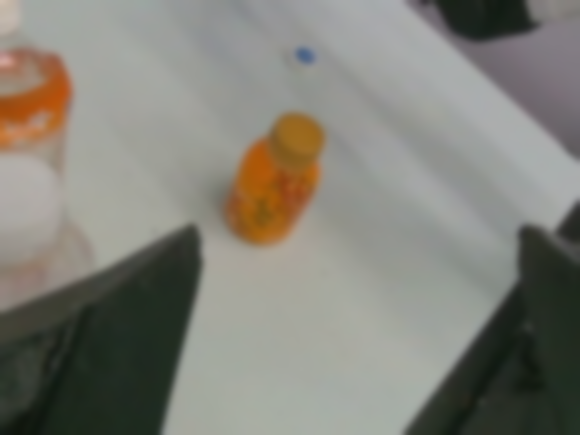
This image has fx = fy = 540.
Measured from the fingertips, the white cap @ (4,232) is 117 mm away.
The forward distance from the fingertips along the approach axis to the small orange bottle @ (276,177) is 174 mm.
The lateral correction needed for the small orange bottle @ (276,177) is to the left.
